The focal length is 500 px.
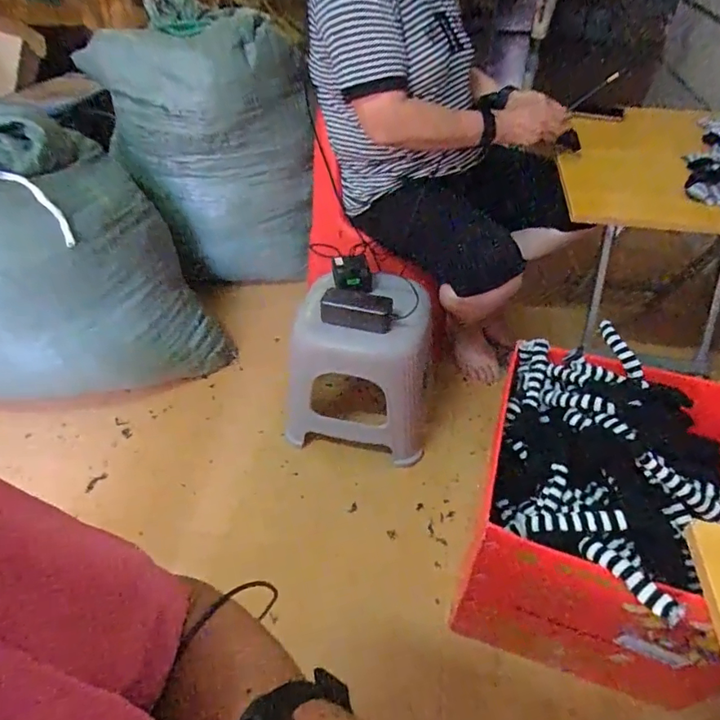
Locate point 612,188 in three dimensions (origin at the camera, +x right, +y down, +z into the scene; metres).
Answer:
(0.590, -0.399, 1.170)

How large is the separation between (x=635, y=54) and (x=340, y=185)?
1.829 meters

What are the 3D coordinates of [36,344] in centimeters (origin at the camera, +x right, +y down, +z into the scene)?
(-70.7, -3.5, 109.5)

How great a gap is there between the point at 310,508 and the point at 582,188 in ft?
3.046

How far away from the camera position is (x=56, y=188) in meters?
1.103

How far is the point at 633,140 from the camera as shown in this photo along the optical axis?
1191mm

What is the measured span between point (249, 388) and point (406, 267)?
50.4cm

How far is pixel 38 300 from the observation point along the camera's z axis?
106.1cm

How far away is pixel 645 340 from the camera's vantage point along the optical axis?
1.560 metres

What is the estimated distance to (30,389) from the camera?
1201mm

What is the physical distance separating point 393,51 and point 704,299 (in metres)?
1.084

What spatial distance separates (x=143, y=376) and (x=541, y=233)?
3.456 feet

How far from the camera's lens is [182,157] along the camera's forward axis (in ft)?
4.709

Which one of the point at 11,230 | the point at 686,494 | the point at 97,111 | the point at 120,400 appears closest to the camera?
the point at 686,494

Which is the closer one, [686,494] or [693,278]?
[686,494]

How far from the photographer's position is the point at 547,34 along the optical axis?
1898 millimetres

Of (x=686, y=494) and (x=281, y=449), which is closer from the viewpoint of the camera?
(x=686, y=494)

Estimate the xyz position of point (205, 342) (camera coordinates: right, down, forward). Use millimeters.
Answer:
(-402, -46, 1304)

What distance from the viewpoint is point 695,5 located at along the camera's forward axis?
6.897 ft

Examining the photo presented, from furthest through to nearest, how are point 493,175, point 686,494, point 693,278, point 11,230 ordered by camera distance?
point 693,278
point 493,175
point 11,230
point 686,494

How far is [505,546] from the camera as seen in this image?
1.965 feet

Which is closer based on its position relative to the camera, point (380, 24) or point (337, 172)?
point (380, 24)

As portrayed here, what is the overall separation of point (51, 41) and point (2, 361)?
1.510 meters
